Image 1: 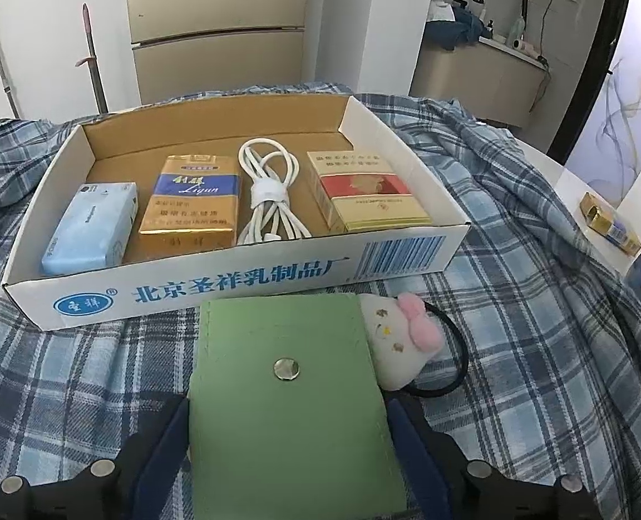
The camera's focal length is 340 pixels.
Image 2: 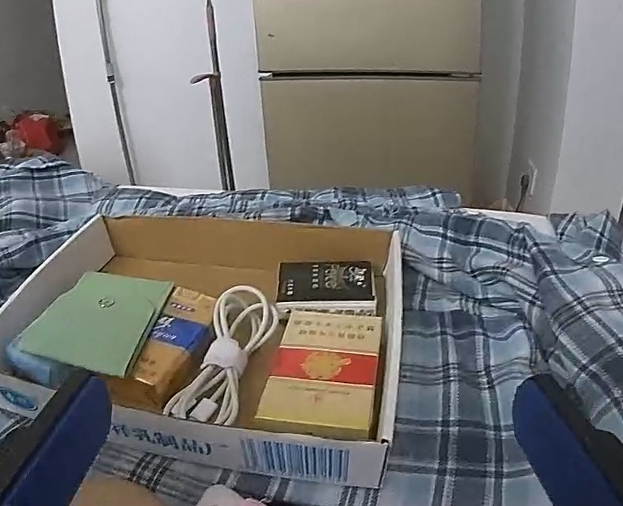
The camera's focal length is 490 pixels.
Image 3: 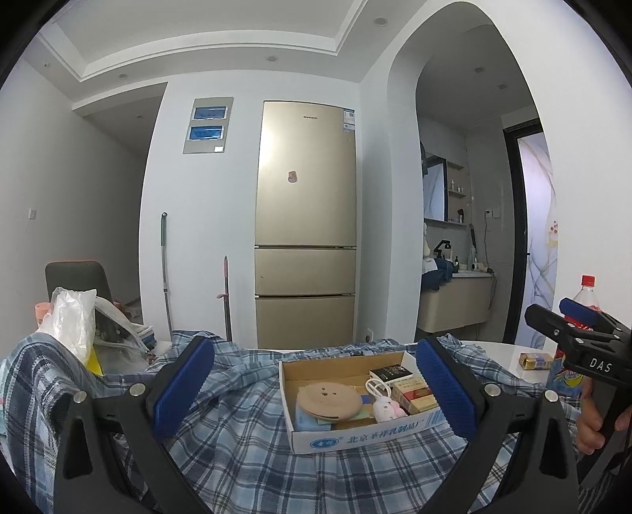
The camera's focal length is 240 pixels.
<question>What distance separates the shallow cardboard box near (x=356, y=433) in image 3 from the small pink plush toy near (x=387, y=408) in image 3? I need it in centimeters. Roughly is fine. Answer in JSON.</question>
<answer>{"estimate_cm": 6}</answer>
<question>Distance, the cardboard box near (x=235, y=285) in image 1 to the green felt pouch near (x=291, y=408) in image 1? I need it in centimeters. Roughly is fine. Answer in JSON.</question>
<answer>{"estimate_cm": 7}</answer>
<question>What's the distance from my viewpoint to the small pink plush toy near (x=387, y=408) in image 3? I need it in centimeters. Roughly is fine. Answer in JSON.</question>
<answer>{"estimate_cm": 26}</answer>
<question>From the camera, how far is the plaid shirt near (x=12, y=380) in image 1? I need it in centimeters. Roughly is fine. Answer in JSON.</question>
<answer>{"estimate_cm": 11}</answer>
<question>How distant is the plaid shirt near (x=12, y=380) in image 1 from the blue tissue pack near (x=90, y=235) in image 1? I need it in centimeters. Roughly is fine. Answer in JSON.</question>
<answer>{"estimate_cm": 9}</answer>
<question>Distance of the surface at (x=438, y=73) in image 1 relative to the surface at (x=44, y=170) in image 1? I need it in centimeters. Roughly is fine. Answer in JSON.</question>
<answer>{"estimate_cm": 145}</answer>
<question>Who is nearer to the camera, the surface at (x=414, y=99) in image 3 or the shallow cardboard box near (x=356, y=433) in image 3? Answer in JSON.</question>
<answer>{"estimate": "shallow cardboard box near (x=356, y=433) in image 3"}</answer>
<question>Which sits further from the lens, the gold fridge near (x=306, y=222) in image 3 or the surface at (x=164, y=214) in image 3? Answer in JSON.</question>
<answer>{"estimate": "surface at (x=164, y=214) in image 3"}</answer>
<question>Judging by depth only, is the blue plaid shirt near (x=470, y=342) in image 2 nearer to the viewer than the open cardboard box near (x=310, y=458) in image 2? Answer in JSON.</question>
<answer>{"estimate": false}</answer>
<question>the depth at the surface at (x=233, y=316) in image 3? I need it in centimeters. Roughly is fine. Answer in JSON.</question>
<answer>{"estimate_cm": 166}</answer>
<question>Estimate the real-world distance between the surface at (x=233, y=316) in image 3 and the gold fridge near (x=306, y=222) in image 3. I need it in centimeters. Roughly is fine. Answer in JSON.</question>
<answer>{"estimate_cm": 92}</answer>
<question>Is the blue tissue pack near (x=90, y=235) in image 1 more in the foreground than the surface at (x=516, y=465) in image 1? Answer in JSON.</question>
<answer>{"estimate": false}</answer>
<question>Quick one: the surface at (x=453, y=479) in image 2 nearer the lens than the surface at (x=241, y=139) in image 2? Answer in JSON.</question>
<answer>{"estimate": true}</answer>
